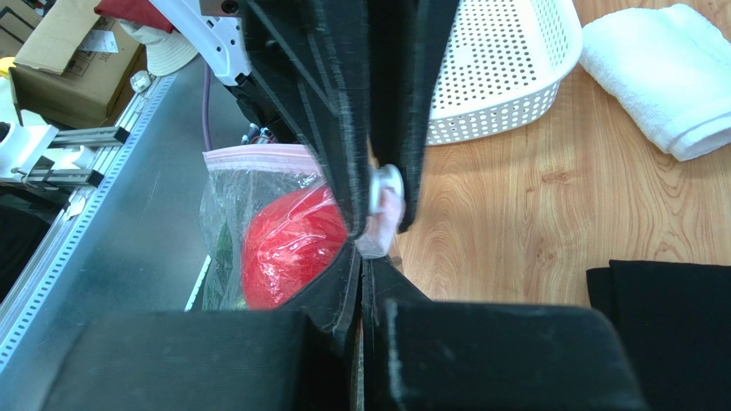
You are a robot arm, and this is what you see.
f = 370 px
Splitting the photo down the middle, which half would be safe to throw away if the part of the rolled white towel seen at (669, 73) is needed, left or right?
left
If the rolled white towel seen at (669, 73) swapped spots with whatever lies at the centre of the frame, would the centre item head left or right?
right
